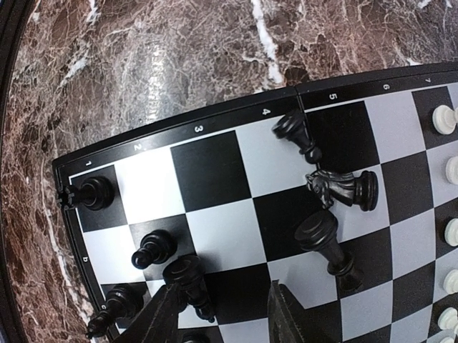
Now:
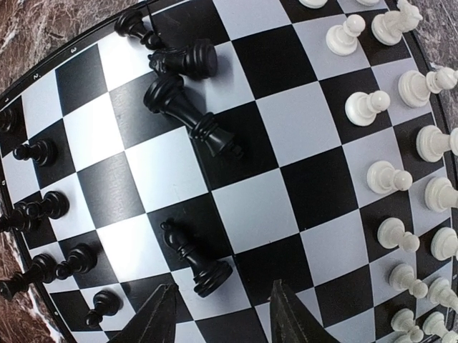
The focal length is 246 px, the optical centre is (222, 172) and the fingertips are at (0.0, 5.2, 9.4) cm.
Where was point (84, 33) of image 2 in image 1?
[212, 108]
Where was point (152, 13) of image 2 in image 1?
[305, 109]
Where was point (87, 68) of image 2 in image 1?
[223, 162]
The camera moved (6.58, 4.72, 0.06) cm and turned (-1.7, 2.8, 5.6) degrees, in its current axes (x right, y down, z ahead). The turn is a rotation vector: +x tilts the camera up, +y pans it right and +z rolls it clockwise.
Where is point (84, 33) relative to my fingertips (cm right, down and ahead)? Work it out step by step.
Match in image 1: (212, 108)
Lens distortion: too large to triangulate
Depth by eye ≈ 11.0 cm
Right of the camera ≈ -7.9 cm
Down from the camera ≈ -8.0 cm
From the fingertips = (right, down, depth) - fingertips = (-7.9, -8.0, 11.0) - (0.0, 5.2, 9.4) = (-7.9, -13.2, 1.6) cm
Would the fingertips close on that exact spot? no
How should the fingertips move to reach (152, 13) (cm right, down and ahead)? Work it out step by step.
Match in image 1: (305, 109)
Lens distortion: too large to triangulate
Depth by eye ≈ 10.6 cm
Right of the camera ≈ -3.7 cm
Down from the camera ≈ -8.3 cm
From the fingertips = (right, down, depth) - fingertips = (-3.7, -8.3, 10.6) - (0.0, 5.2, 9.4) = (-3.7, -13.5, 1.2) cm
Would the fingertips close on that exact spot? no
